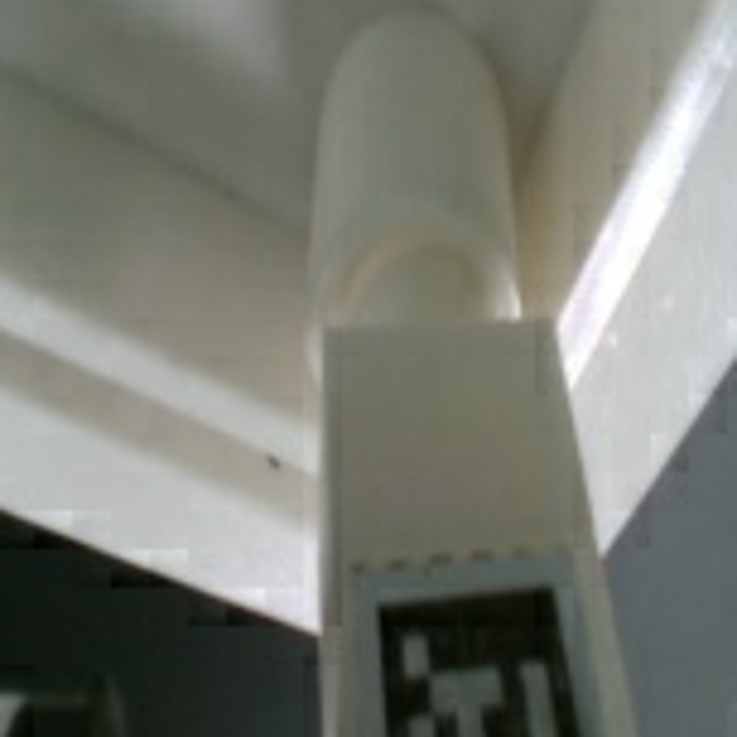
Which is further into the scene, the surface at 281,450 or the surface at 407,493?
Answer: The surface at 281,450.
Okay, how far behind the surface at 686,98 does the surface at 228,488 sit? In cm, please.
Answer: 4.2 cm.
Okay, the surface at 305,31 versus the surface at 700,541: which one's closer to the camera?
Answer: The surface at 305,31.
